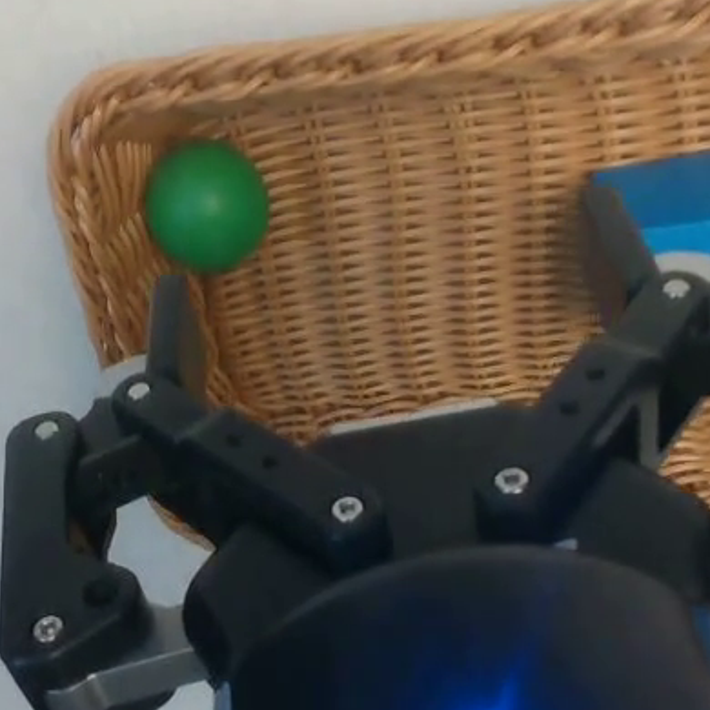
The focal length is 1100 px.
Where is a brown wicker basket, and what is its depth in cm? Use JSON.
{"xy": [430, 193], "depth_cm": 39.7}
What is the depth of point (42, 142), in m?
0.414
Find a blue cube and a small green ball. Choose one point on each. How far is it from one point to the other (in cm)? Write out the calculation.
Blue cube: at (685, 219), depth ≈ 34.3 cm
Small green ball: at (206, 206), depth ≈ 37.7 cm
Offset across the image ≈ 14.9 cm
Depth offset = 37.7 - 34.3 = 3.4 cm
Straight-line distance = √(offset across the image² + depth offset²) = √(14.9² + 3.4²) = 15.3 cm
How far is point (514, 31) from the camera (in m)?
0.316
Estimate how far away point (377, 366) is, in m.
0.441
